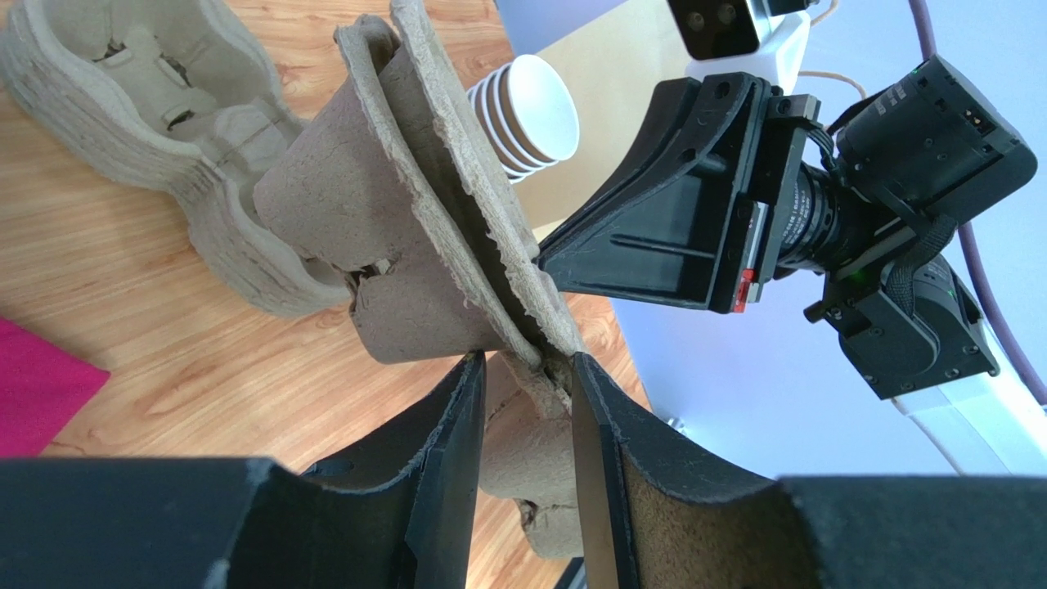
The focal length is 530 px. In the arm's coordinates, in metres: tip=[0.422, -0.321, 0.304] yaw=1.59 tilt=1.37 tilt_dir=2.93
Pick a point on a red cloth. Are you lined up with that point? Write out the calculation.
Red cloth: pixel (49, 383)
Where the gripper would land if lowered straight down: (528, 367)
Offset right in the picture: about -0.072 m
Offset up in the picture: about 0.021 m (measured parallel to the ground, though from here the point appears below the landing spot)
Picture right, in the arm's axes = (cos(yaw), sin(yaw)) = (cos(1.59), sin(1.59)) = (-0.019, 1.000)
Picture up, in the arm's axes = (-sin(yaw), cos(yaw)) = (-1.000, -0.019)
Move = offset right * picture right + offset up * picture up = -0.072 * (-0.019, 1.000) + 0.021 * (-1.000, -0.019) = (-0.020, -0.072) m
Goal = tip + move = (0.422, -0.321) + (-0.020, -0.072) = (0.402, -0.393) m
Length of the move = sqrt((-0.020)^2 + (-0.072)^2) = 0.075 m
Lined up (within 0.02 m)? 0.075 >= 0.02, so no
